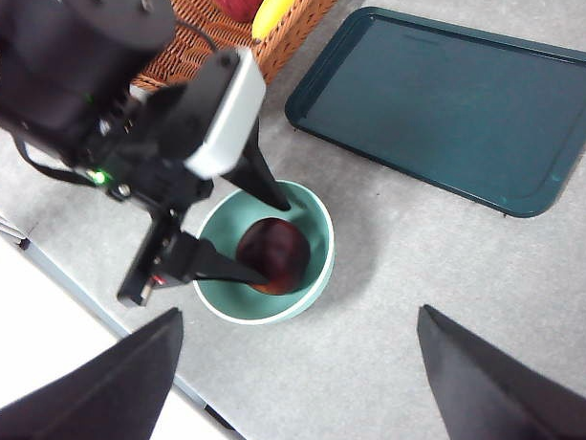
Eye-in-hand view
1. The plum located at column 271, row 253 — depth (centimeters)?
32.5 centimeters
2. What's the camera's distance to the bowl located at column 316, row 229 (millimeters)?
364 millimeters
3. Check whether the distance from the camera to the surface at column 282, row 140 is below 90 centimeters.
yep
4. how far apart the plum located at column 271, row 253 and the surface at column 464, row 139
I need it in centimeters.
19.7 centimeters
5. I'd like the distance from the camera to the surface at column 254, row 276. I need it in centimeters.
31.4 centimeters
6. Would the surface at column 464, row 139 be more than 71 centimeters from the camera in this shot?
nope
